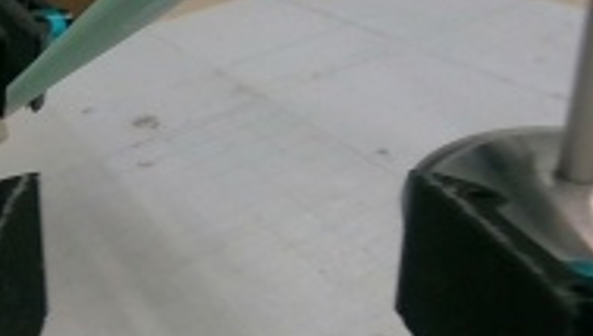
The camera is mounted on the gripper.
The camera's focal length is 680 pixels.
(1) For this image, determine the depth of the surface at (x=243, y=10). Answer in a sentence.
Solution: The camera is 625 millimeters from the surface at (x=243, y=10).
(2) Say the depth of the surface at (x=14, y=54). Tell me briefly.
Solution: About 173 millimeters.
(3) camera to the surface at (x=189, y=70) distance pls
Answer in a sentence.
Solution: It's about 519 millimeters away.
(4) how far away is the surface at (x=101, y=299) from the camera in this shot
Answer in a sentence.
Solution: It's about 300 millimeters away.
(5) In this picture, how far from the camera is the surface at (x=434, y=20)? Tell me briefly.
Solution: Approximately 571 millimeters.
